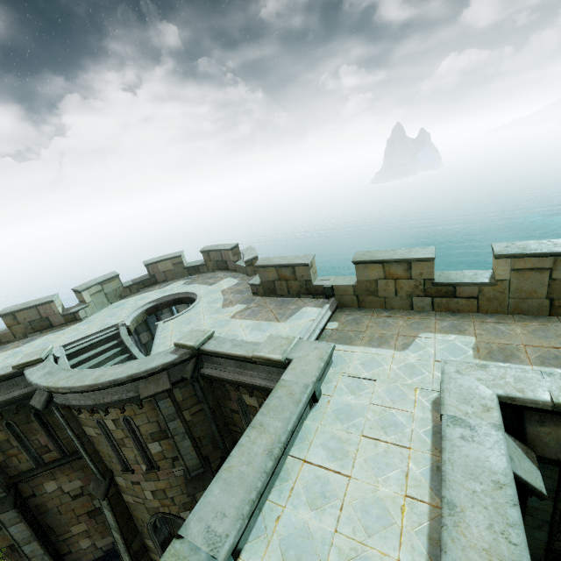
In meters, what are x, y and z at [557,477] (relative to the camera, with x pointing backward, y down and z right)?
(-4.93, 3.46, 4.86)

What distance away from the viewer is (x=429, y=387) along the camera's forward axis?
240 inches

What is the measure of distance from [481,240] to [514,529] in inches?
3207

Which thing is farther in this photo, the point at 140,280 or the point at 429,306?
the point at 140,280

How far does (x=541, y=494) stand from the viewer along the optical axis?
405 centimetres

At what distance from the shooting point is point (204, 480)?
392 inches

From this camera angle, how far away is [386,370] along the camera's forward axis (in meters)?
6.82

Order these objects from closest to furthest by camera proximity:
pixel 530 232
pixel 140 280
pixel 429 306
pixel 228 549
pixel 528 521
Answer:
pixel 228 549
pixel 528 521
pixel 429 306
pixel 140 280
pixel 530 232

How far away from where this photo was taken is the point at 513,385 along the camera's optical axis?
5.01 meters

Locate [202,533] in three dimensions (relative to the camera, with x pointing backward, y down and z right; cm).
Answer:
(-392, 353, -108)

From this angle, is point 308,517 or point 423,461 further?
point 423,461

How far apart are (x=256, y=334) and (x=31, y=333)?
1186cm

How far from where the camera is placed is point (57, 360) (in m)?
10.9

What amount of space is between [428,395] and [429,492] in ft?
6.60

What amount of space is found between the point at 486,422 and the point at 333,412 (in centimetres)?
270

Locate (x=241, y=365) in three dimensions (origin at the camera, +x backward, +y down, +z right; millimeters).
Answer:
(-8359, 2547, -1162)

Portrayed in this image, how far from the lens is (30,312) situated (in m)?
13.0

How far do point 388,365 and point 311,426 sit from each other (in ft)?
8.19

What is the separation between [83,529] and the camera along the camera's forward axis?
12.6 metres

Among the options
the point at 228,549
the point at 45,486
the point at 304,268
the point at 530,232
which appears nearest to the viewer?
the point at 228,549

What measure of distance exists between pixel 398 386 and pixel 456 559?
3.33m

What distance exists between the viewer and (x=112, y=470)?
10648mm
